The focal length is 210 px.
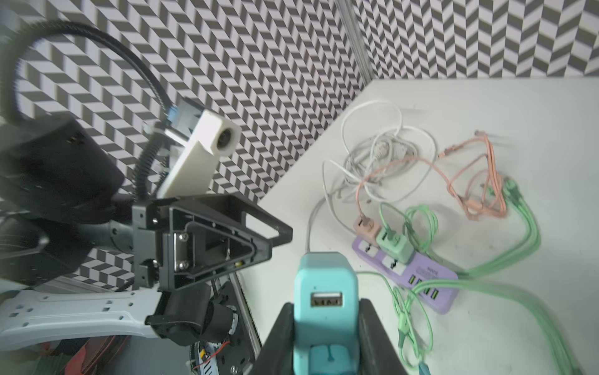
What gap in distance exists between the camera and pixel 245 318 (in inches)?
16.12

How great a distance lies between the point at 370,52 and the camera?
2.250 ft

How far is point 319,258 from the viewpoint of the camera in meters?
0.091

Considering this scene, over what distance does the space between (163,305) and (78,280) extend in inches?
16.06

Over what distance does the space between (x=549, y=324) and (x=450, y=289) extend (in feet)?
0.307

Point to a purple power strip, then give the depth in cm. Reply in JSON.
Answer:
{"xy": [444, 301], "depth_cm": 25.3}

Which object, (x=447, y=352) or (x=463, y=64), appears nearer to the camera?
(x=447, y=352)

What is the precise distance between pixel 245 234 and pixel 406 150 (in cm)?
39.2

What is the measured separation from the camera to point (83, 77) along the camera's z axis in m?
0.414

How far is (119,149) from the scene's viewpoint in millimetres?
484

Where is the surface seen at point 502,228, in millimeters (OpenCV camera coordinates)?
(253, 40, 291)

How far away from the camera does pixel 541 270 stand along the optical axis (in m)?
0.246

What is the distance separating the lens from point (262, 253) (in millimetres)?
162

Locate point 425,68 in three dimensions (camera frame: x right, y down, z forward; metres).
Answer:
(0.293, -0.334, 0.582)

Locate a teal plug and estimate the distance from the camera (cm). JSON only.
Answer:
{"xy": [325, 292], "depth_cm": 7.7}

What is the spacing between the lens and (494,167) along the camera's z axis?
0.313m

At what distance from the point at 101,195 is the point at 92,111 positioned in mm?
411

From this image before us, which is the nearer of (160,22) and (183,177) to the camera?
(183,177)

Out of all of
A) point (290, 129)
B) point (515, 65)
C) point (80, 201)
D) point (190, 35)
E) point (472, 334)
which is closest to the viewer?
point (80, 201)
